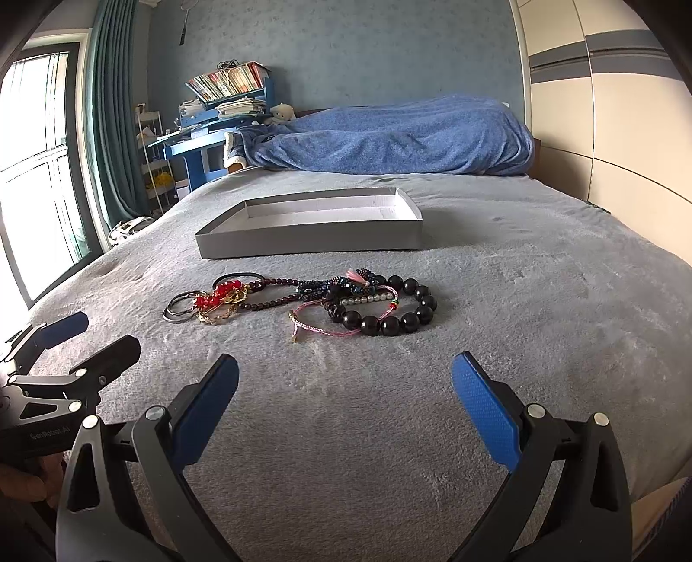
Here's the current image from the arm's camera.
In three-dimensional space, how far apart are the spot at x=496, y=426 and the spot at x=456, y=381 in inches? 1.6 in
What's the spatial distance between the spot at x=162, y=372 and the spot at x=410, y=59 in inches? 82.3 in
Compared with the spot at x=278, y=156, is the spot at x=456, y=381 closer to the camera? yes
Is the spot at x=342, y=393 nearer the camera than the spot at x=496, y=426 is? no
In the actual world, the spot at x=132, y=155 is how far from the spot at x=342, y=393 in inches? 93.5 in
At what distance from the camera does the spot at x=162, y=372 appear in inches? 6.0 in
Check: the spot at x=132, y=155 nearer than 33 in to camera? no
How far off is the spot at x=410, y=59 from whoever took this picture in inches? 51.8 in
